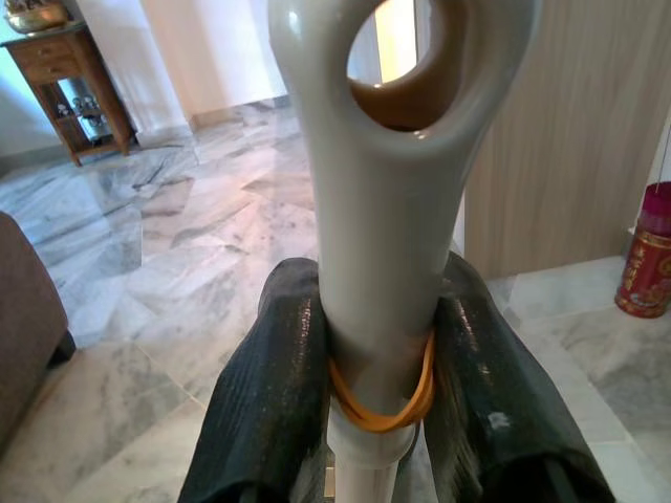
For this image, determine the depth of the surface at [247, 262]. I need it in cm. It's roughly 146.9 centimeters from the lens.
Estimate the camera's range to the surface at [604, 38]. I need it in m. Depth: 0.844 meters.
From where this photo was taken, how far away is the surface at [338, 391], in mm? Roughly 75 millimeters from the viewpoint.
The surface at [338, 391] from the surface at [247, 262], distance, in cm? Around 142.9 centimeters.
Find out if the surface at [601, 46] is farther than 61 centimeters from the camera Yes.
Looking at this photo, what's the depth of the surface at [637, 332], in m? 0.975 meters.
